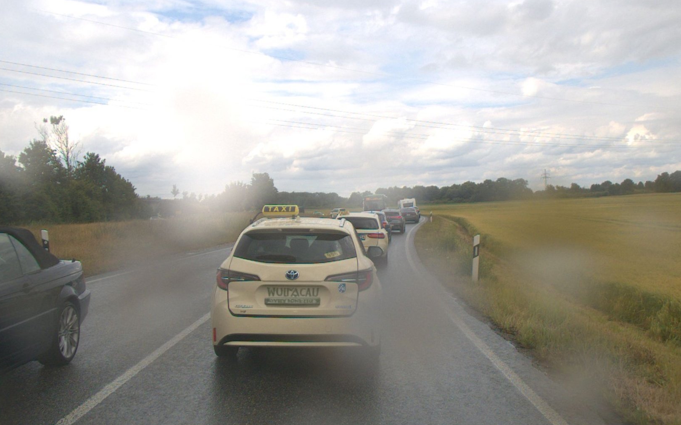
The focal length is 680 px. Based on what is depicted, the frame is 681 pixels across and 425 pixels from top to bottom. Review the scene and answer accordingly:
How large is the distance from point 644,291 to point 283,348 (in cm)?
1129

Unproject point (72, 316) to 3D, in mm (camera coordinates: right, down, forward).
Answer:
(-2703, 998, 6855)

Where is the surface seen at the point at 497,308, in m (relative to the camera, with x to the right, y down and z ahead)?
(2.33, 1.35, 10.04)

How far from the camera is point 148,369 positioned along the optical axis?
21.6 feet

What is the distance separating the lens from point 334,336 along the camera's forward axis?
6.11m

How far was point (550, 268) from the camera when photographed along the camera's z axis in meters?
22.1

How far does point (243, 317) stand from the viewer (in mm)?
6158

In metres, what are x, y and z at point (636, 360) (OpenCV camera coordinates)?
(3.03, 1.44, 6.95)

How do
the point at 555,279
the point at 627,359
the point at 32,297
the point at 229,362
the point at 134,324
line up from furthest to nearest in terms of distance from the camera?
the point at 555,279 > the point at 134,324 > the point at 627,359 > the point at 229,362 > the point at 32,297

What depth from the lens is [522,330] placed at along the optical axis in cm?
859

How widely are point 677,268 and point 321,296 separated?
17.5m

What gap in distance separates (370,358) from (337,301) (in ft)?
2.03

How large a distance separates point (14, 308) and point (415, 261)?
16.4 meters

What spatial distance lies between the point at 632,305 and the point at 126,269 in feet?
41.4

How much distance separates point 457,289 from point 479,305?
2.10 metres

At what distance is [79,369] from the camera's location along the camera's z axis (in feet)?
21.7

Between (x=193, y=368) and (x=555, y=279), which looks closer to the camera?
(x=193, y=368)

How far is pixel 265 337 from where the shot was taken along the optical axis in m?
6.12

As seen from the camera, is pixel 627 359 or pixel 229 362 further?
pixel 627 359

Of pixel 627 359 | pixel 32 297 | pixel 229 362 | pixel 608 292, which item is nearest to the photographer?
pixel 32 297

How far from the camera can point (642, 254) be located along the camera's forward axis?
2596cm

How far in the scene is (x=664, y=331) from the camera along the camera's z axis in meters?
12.3

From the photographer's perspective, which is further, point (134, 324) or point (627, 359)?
point (134, 324)
